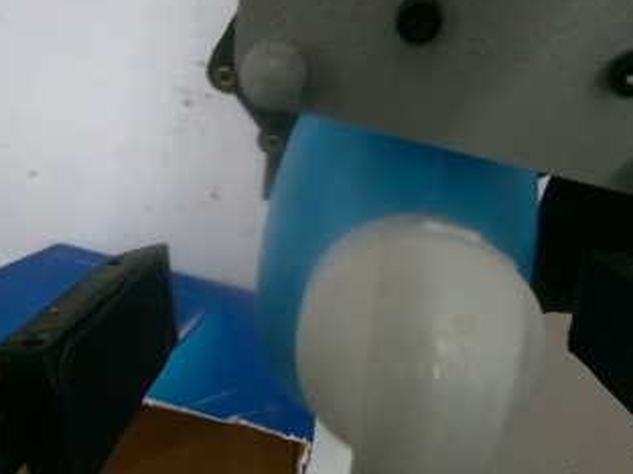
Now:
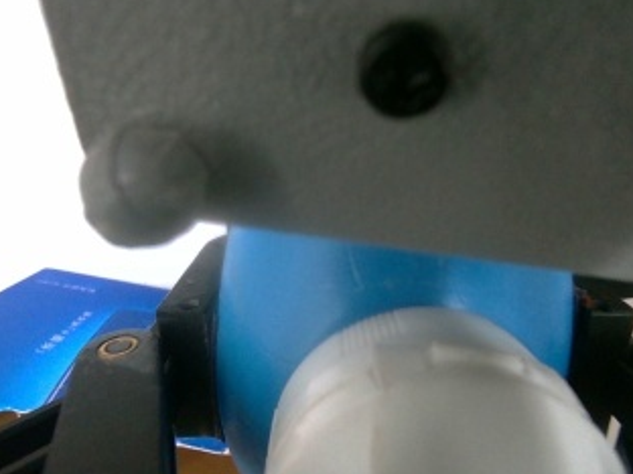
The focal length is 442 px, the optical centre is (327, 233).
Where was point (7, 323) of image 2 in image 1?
[20, 289]
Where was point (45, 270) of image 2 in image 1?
[58, 245]
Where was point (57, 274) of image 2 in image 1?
[70, 249]
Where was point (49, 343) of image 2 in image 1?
hidden
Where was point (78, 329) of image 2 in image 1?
hidden
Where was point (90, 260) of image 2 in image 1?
[100, 238]
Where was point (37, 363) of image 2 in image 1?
hidden
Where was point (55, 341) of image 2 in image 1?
hidden
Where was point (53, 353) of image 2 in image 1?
hidden
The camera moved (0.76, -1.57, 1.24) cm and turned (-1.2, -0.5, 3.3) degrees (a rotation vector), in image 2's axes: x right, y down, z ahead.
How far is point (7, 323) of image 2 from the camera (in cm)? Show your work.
Same point in image 1: (20, 289)
Lens distortion: small
Without the rotation = (20, 289) rotated by (1.2, 0.5, -3.3) degrees = (30, 297)
Parallax in y = 297 - 323 = -26 px
Pixels from centre = 297 - 233 = 64 px
Depth = (focal length · move down - pixels from centre · move ahead) / parallax = (442 · (-1.57) - 64 · 1.24) / (-26) = (-693.94 - 79.36) / (-26) = -773.3 / (-26) = 29.7 cm
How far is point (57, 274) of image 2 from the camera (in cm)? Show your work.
Same point in image 1: (70, 249)
Lens distortion: small
Without the rotation = (70, 249) rotated by (1.2, 0.5, -3.3) degrees = (76, 254)
Parallax in y = 254 - 274 = -20 px
Pixels from centre = 254 - 233 = 21 px
Depth = (focal length · move down - pixels from centre · move ahead) / parallax = (442 · (-1.57) - 21 · 1.24) / (-20) = (-693.94 - 26.04) / (-20) = -719.98 / (-20) = 36.0 cm
